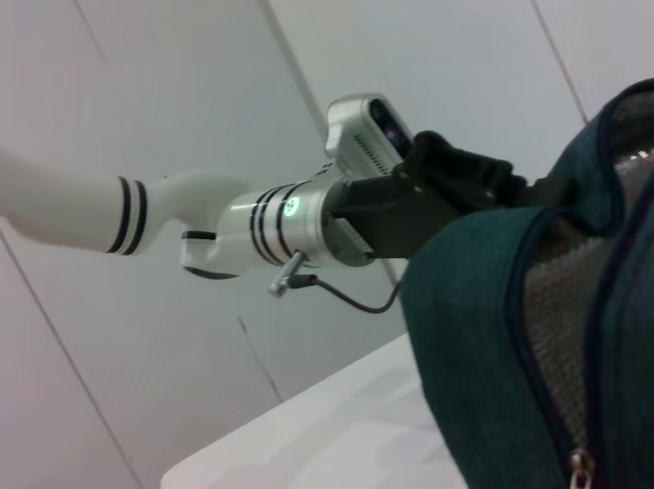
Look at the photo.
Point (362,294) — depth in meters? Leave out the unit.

1.41

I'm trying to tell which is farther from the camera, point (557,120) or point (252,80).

point (252,80)

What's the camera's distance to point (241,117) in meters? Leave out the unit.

1.40

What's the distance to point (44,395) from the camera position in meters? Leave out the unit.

1.35

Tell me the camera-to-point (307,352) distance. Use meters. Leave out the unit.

1.41

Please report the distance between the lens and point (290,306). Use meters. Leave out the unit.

1.40

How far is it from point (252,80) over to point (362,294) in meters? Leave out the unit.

0.53

